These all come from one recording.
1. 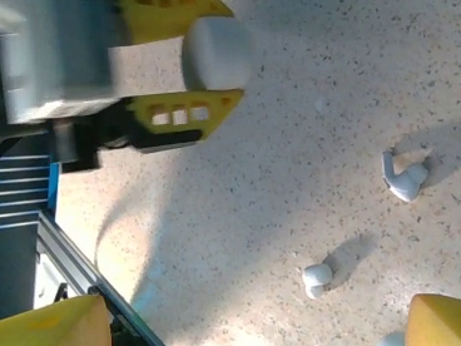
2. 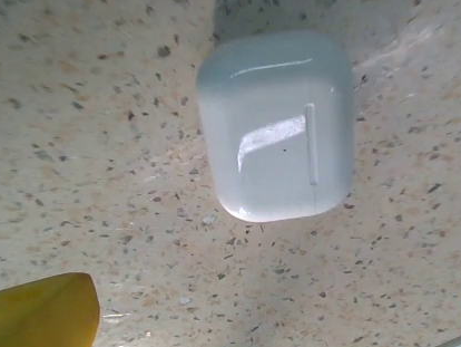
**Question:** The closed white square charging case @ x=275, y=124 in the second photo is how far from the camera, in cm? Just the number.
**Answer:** 11.8

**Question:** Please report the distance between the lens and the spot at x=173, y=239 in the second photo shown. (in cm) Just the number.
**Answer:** 16.3

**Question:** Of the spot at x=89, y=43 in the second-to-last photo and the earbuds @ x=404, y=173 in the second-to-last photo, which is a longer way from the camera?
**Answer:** earbuds @ x=404, y=173 in the second-to-last photo

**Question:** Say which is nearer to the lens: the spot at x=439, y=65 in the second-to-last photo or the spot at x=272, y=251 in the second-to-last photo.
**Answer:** spot at x=439, y=65 in the second-to-last photo

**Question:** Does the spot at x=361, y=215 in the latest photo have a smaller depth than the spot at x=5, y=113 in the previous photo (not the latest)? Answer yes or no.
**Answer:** yes

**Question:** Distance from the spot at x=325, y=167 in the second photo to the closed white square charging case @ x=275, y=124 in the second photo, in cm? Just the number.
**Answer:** 2.0

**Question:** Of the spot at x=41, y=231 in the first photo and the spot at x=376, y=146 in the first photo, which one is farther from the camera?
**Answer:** spot at x=41, y=231 in the first photo

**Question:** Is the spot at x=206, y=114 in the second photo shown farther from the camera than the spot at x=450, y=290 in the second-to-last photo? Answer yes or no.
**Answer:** no

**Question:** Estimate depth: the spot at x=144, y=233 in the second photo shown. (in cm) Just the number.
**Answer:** 16.0

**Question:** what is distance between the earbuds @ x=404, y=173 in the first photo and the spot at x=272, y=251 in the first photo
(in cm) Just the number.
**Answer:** 13.9

